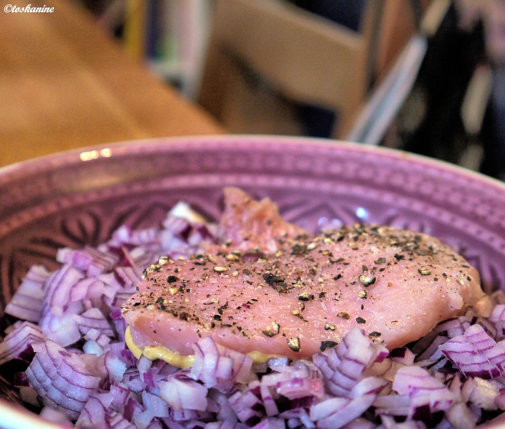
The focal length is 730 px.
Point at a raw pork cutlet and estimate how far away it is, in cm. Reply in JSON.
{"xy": [299, 287], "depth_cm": 22.0}
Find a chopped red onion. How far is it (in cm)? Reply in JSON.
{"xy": [29, 295], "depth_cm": 24.0}
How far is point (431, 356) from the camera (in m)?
0.21
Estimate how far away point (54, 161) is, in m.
0.28
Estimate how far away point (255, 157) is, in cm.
30.0
